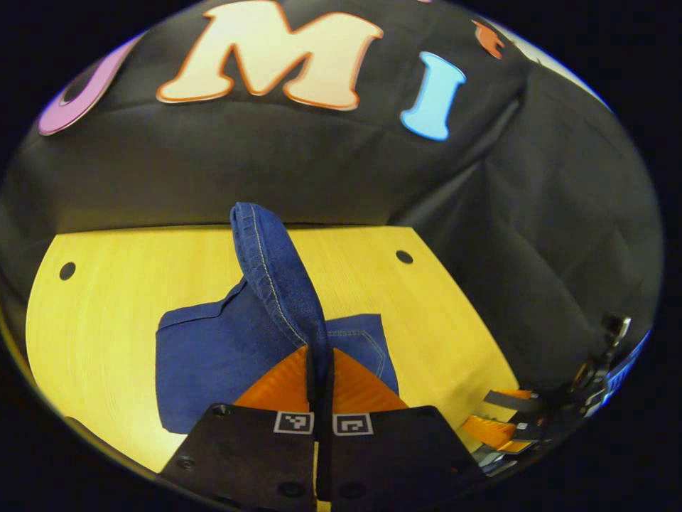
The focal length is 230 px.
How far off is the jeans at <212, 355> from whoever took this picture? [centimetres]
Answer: approximately 23.3 cm
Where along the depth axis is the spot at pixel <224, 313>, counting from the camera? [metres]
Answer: approximately 0.291 m
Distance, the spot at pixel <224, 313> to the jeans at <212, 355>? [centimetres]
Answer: approximately 7.7 cm
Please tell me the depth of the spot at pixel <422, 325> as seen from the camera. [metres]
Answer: approximately 0.434 m
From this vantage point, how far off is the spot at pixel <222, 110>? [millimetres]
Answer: approximately 264 mm
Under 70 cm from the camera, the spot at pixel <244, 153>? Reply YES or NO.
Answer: YES
